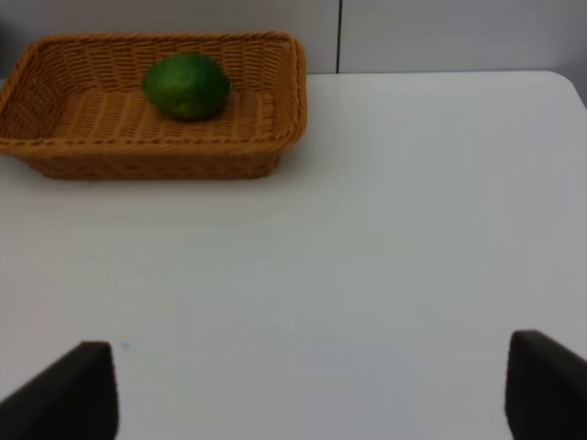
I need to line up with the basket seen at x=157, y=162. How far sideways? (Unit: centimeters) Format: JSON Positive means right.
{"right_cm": -11.9}

